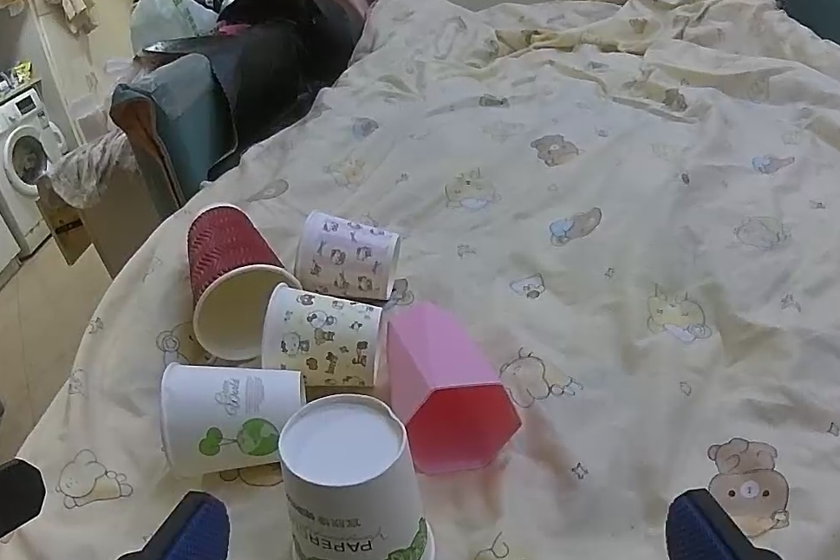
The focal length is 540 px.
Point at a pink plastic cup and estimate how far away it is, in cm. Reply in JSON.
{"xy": [451, 399], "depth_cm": 26.6}
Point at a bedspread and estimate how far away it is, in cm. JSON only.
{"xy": [750, 263], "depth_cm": 37.6}
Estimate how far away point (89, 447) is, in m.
0.31
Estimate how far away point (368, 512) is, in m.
0.20
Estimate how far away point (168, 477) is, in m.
0.31
